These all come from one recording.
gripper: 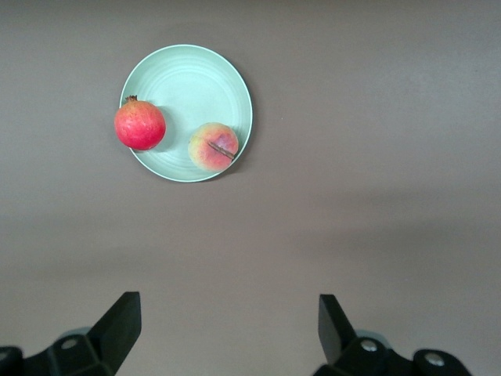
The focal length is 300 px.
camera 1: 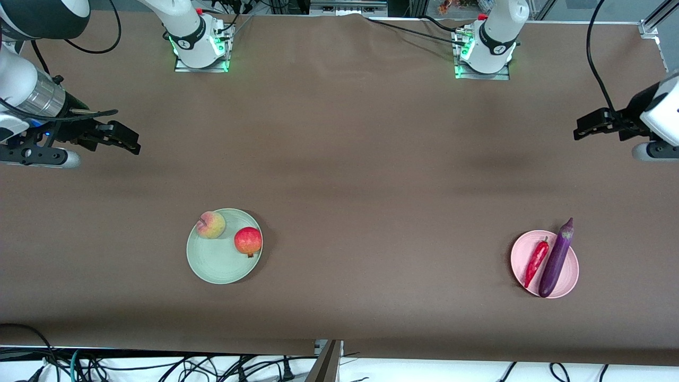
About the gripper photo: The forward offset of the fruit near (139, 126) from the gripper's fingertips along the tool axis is 0.325 meters.
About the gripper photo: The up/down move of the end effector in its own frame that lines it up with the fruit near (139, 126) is 0.121 meters up.
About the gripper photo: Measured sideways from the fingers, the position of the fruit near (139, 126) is 0.162 meters left.
